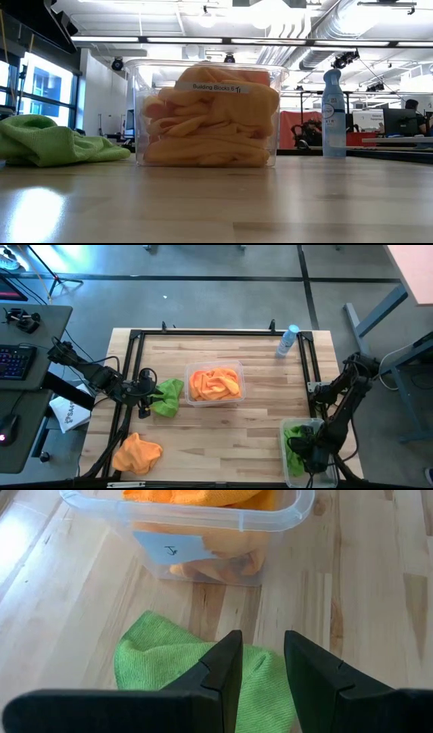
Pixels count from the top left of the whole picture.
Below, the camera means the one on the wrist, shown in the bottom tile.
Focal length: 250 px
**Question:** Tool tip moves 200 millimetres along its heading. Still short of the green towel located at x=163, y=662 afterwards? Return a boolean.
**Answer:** False

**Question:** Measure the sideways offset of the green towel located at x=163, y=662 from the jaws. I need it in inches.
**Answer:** 3 inches to the left.

